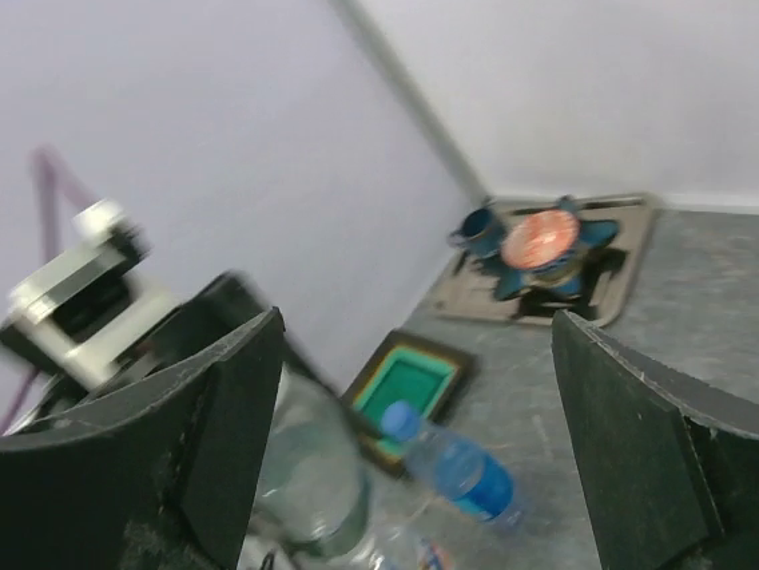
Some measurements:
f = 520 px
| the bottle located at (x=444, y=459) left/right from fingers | right by 2.1 cm |
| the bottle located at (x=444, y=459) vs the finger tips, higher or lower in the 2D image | lower |
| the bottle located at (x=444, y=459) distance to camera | 51.1 cm |
